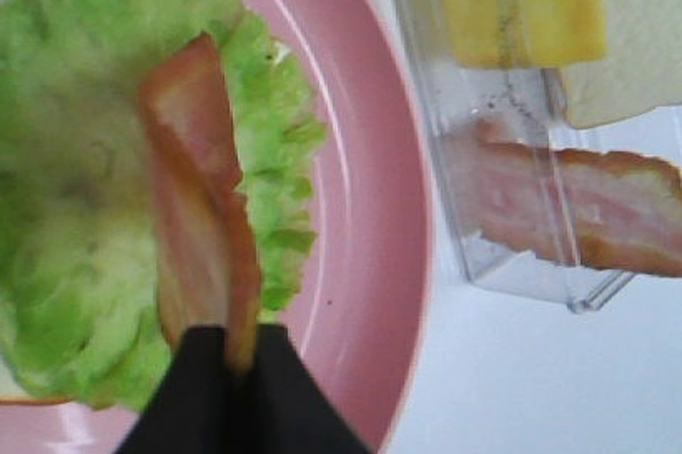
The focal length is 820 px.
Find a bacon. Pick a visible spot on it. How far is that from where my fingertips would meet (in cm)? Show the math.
Where the fingertips would meet: at (226, 383), depth ≈ 12.1 cm
Bacon: at (631, 212), depth ≈ 27.3 cm
Ahead = object depth - fingertip depth = 27.3 - 12.1 = 15.2 cm
Right of the fingertips ≈ 13.3 cm
Down from the fingertips ≈ -1.7 cm
Straight-line distance = sqrt(ahead^2 + right^2 + down^2) = sqrt(15.2^2 + 13.3^2 + (-1.7)^2) = 20.3 cm
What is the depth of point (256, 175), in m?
0.232
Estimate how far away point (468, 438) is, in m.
0.337
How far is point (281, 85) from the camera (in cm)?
23.3
